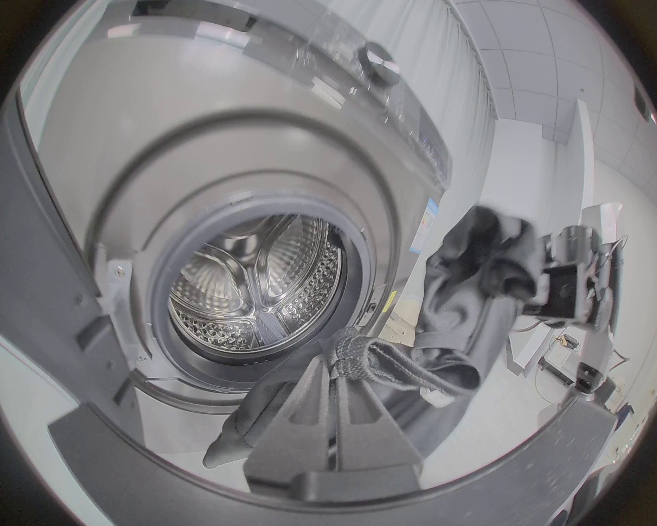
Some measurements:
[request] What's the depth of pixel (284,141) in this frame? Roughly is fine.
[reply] 14 cm
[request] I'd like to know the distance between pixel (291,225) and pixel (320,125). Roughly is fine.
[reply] 38 cm
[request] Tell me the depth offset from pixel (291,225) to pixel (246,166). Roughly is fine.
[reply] -37 cm
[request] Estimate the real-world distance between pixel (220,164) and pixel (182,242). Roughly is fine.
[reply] 7 cm
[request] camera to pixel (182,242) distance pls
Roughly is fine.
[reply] 12 cm
